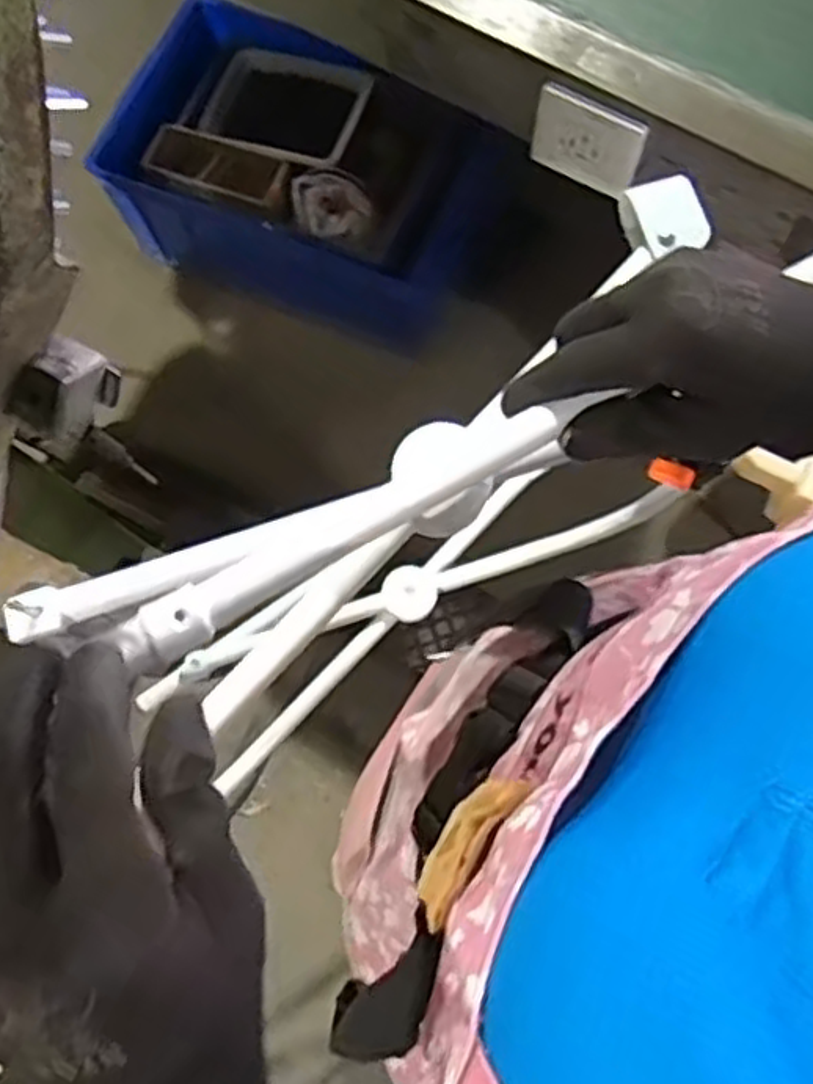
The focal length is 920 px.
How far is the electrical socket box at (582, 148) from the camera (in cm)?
72.7
